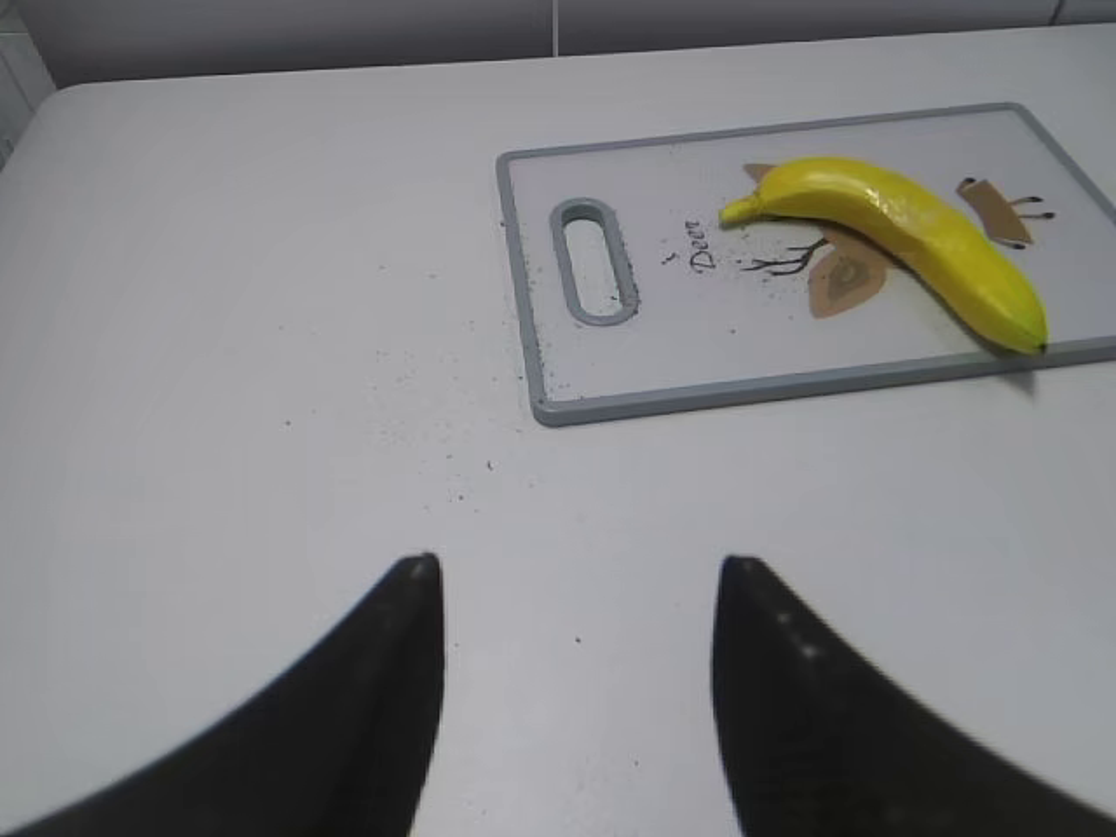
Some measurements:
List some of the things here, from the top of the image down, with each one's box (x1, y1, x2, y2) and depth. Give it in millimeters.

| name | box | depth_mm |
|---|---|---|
| gray cutting board | [497, 105, 1116, 425] | 464 |
| yellow banana | [720, 157, 1048, 354] | 457 |

